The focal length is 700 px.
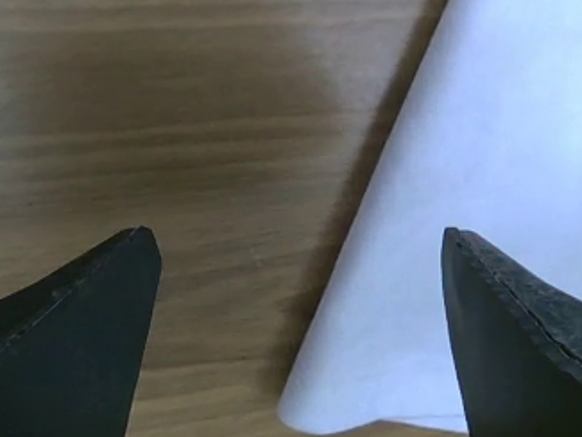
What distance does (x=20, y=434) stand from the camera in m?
0.090

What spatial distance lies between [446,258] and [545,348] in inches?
2.45

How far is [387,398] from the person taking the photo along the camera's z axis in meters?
0.224

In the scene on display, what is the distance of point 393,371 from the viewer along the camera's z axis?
8.69 inches

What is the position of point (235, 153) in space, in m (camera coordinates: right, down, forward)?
(-0.014, -0.016, 0.175)

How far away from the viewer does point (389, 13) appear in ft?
0.545

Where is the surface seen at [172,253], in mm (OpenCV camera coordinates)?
(-30, 9, 184)

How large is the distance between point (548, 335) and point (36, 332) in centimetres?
6.5

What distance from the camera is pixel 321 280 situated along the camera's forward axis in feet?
0.654

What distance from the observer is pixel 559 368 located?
77 millimetres

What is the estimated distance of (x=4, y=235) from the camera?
0.171 meters

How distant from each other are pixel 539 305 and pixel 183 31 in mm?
100

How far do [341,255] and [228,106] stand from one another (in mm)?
55

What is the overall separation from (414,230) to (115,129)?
8.6 cm

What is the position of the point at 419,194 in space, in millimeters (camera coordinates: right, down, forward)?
(35, -7, 191)

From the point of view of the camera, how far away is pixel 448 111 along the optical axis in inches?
7.12

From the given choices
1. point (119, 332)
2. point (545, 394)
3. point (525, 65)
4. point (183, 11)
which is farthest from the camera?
point (525, 65)

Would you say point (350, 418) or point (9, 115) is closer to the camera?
point (9, 115)

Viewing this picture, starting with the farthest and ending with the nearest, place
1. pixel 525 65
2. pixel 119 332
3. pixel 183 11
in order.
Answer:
pixel 525 65 → pixel 183 11 → pixel 119 332

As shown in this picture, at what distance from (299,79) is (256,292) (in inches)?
2.42

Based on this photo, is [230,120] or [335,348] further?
[335,348]

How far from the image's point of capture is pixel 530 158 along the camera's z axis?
7.65 inches

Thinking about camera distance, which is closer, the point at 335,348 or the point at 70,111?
the point at 70,111
